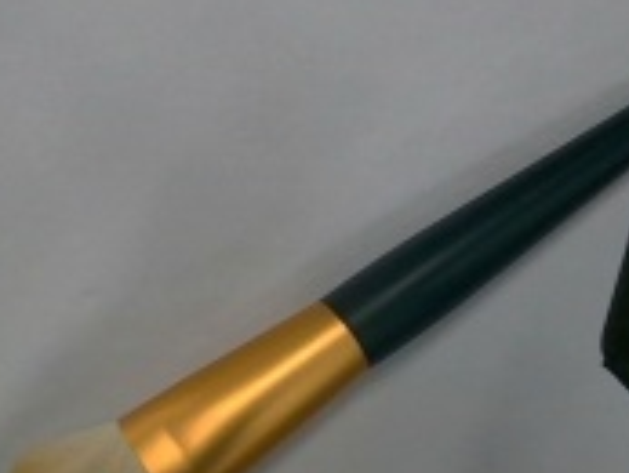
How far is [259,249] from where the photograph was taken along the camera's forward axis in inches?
6.60

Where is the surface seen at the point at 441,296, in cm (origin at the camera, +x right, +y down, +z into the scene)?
(2.4, 1.2, 16.2)

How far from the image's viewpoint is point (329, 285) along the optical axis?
0.169m

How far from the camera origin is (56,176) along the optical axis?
0.533 feet

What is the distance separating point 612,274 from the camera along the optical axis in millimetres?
181

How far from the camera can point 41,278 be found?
0.518 ft

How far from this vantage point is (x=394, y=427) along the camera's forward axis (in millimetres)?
166

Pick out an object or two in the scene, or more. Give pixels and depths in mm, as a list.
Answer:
- makeup brush (314,383): 151 mm

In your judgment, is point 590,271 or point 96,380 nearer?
point 96,380

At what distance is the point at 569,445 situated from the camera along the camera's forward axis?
0.172 metres

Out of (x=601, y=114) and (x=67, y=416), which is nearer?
(x=67, y=416)

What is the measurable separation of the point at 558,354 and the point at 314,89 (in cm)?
7.6

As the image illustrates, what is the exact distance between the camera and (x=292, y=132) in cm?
17.4

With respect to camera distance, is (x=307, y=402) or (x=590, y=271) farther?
(x=590, y=271)

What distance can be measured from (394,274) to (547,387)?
0.043 meters

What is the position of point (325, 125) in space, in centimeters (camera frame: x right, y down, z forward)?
(0.2, -2.4, 17.5)

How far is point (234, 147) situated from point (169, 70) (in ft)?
0.073

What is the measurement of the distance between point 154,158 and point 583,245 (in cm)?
9.4
